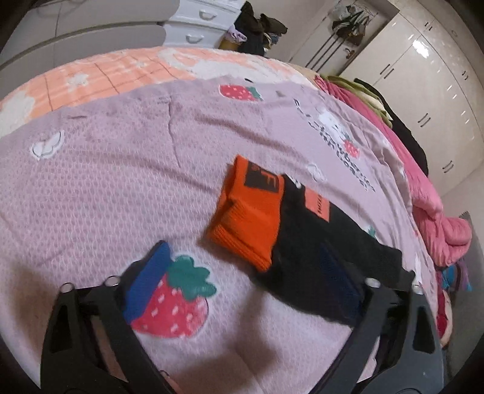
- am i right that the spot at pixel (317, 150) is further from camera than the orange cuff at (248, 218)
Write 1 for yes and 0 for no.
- 1
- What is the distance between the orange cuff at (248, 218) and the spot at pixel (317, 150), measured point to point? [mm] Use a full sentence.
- The direct distance between the orange cuff at (248, 218) and the spot at pixel (317, 150) works out to 196 millimetres.
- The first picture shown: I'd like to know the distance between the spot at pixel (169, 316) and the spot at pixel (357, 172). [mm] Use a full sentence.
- Measured point to point, the spot at pixel (169, 316) and the spot at pixel (357, 172) are 391 millimetres apart.
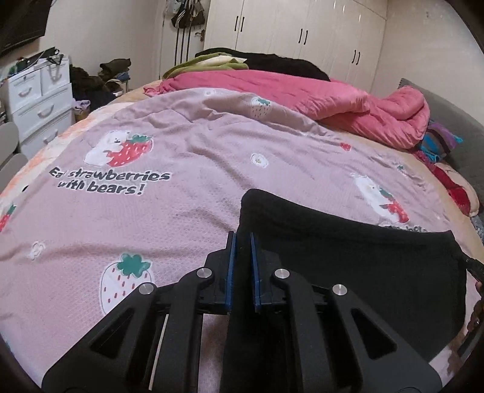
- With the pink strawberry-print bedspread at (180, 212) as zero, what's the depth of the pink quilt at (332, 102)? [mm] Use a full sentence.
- Along the depth axis, the pink quilt at (332, 102) lies beyond the pink strawberry-print bedspread at (180, 212) by 361 millimetres.
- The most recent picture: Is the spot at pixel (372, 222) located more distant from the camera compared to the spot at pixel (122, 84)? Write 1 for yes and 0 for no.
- 0
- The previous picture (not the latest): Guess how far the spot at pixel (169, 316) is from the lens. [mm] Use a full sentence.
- The spot at pixel (169, 316) is at a depth of 84 millimetres.
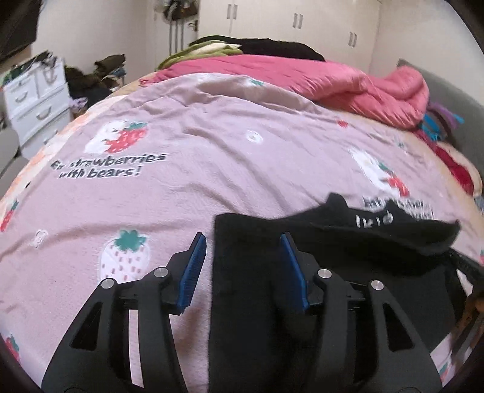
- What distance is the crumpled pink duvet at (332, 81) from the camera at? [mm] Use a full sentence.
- From the viewpoint of this photo, the crumpled pink duvet at (332, 81) is 557 millimetres away.
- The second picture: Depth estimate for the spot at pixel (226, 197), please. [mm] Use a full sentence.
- The spot at pixel (226, 197) appears at a camera distance of 250 millimetres.
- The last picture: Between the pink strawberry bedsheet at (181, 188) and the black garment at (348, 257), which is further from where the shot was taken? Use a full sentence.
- As for the black garment at (348, 257) and the pink strawberry bedsheet at (181, 188), the farther away is the pink strawberry bedsheet.
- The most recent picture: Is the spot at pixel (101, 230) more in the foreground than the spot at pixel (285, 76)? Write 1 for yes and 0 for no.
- 1
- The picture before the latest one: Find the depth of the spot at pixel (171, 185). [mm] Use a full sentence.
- The camera depth at the spot at pixel (171, 185) is 253 millimetres.
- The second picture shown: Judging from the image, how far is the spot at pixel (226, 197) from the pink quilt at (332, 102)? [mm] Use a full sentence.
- Between the spot at pixel (226, 197) and the pink quilt at (332, 102), the distance is 599 millimetres.
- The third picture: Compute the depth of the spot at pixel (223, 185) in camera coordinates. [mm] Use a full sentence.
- Looking through the camera, the spot at pixel (223, 185) is about 235 millimetres away.
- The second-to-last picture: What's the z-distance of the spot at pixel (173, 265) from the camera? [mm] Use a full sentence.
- The camera depth at the spot at pixel (173, 265) is 171 millimetres.
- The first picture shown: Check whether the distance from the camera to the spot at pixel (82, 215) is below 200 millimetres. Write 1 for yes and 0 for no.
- 1
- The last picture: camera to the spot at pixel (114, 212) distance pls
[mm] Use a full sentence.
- The spot at pixel (114, 212) lies at roughly 186 millimetres from the camera.
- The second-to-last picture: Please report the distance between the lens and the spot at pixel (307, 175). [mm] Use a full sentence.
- Relative to the camera, the spot at pixel (307, 175) sits at a depth of 335 millimetres.
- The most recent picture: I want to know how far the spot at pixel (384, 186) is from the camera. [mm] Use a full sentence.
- By my estimate, the spot at pixel (384, 186) is 300 millimetres from the camera.
